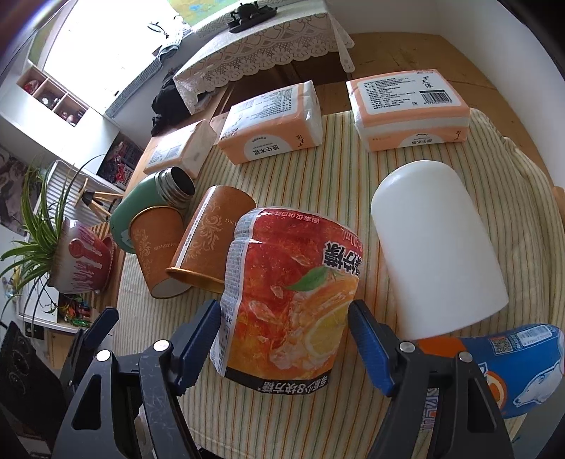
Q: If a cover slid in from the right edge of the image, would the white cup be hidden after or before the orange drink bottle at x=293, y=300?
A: Before.
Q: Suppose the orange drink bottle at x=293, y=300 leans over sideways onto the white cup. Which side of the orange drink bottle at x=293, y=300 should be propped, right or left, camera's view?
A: Right.
